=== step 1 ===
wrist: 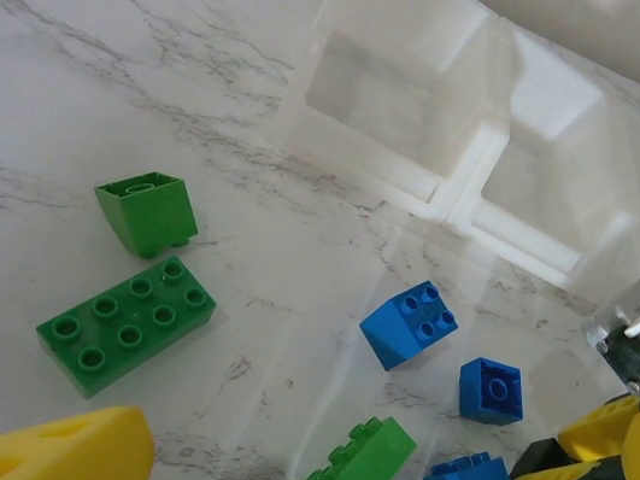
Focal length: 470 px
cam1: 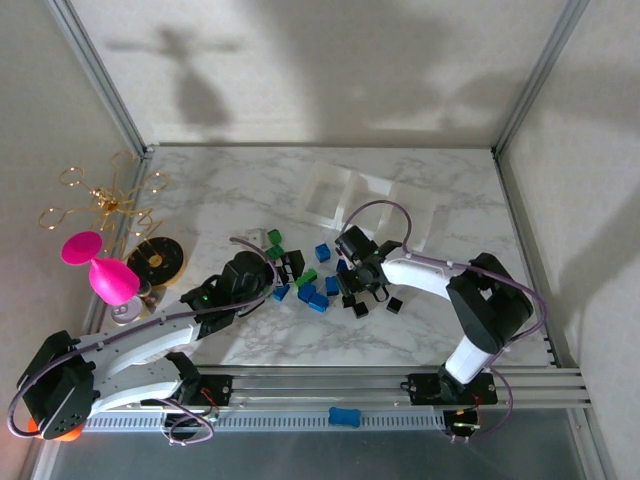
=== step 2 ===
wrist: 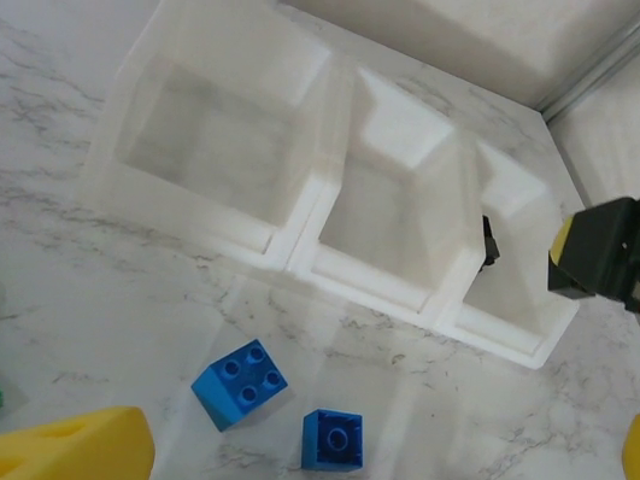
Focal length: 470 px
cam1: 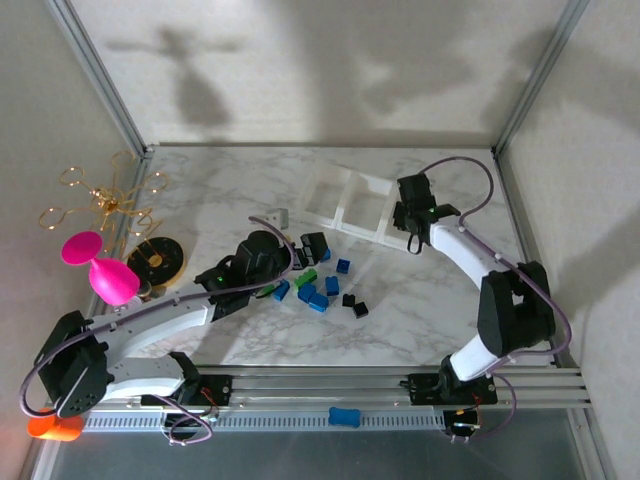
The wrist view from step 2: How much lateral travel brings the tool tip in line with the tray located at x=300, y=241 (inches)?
Left 2.2 in
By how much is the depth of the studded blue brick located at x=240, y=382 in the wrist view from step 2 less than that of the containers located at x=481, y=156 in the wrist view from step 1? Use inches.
1.9 in
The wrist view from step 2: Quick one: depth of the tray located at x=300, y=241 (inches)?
11.8 in
